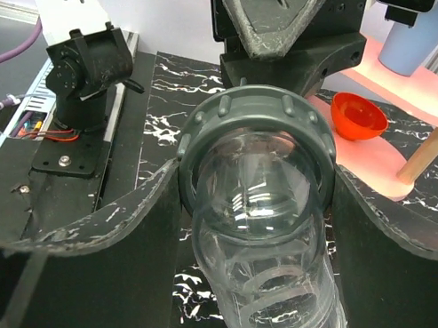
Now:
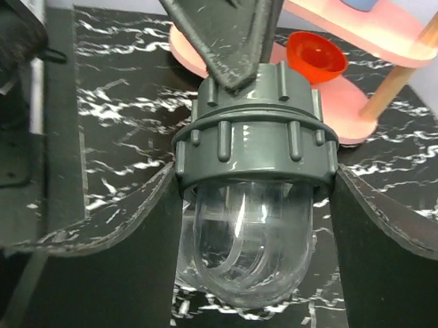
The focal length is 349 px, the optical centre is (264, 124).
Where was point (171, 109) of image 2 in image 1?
hidden
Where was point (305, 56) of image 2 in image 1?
[348, 114]
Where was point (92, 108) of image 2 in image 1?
[154, 130]
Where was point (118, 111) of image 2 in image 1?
[174, 135]
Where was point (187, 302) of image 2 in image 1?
[198, 306]
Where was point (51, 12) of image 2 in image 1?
[138, 55]
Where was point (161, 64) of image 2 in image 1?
hidden
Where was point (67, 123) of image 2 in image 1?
[133, 140]
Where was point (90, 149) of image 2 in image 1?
[144, 161]
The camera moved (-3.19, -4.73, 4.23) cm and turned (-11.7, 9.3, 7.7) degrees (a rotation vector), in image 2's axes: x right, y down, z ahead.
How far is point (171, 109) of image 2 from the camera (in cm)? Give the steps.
Same point in image 1: hidden, so can't triangulate
Depth by eye ≈ 50.7 cm
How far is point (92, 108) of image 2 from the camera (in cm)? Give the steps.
Same point in image 1: (154, 130)
Lens distortion: small
With the camera's turn undone = (154, 130) rotated by (11.7, -9.3, -7.7) degrees = (83, 76)
Parallax in y = 76 - 108 = -32 px
Pixels from centre = 76 - 124 = -48 px
Depth = (focal length * move down - pixels from centre * move ahead) / parallax = (349 * (-4.73) - (-48) * 4.23) / (-32) = (-1650.77 - (-203.04)) / (-32) = -1447.73 / (-32) = 45.2 cm
